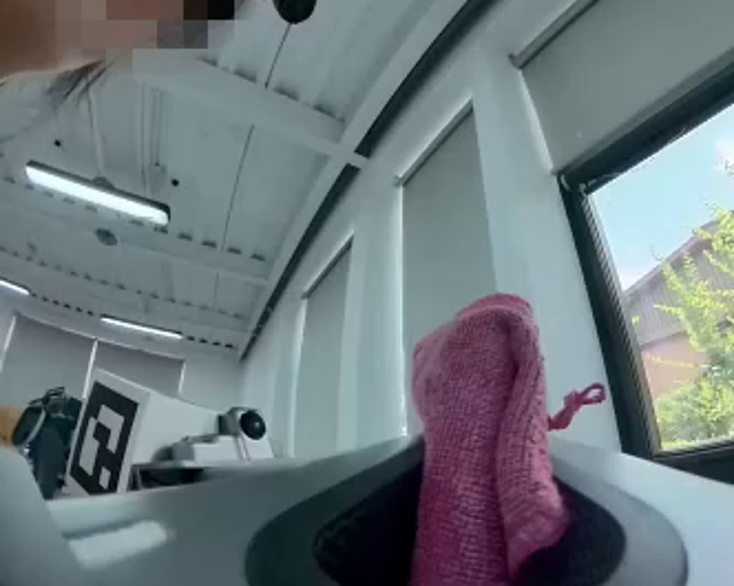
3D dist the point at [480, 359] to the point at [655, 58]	41.2 inches
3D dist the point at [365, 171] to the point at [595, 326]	64.2 inches
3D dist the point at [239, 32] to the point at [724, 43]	79.4 inches
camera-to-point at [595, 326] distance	25.4 inches
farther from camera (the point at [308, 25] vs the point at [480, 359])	the point at [308, 25]
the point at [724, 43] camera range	14.0 inches
